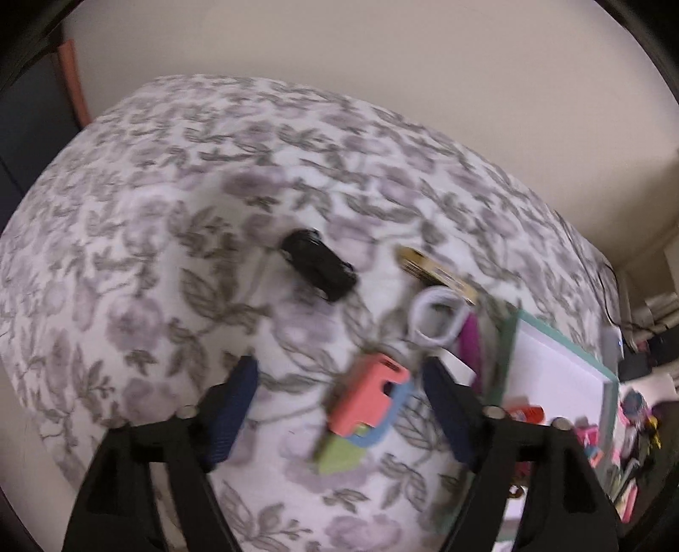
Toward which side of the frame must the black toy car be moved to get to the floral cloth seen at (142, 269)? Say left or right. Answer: left
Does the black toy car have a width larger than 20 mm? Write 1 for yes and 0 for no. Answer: 1
